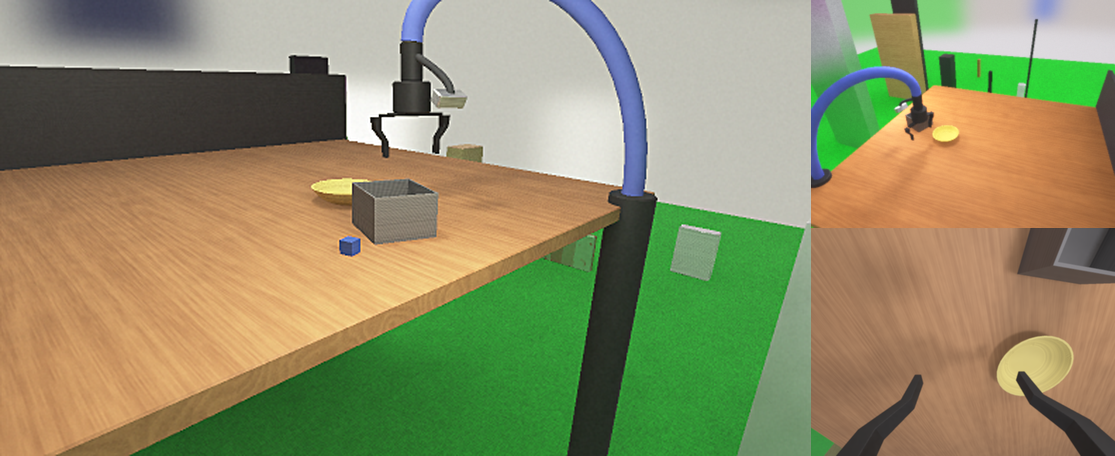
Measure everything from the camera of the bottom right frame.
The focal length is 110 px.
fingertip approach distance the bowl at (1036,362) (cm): 8.3
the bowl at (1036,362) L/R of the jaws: right
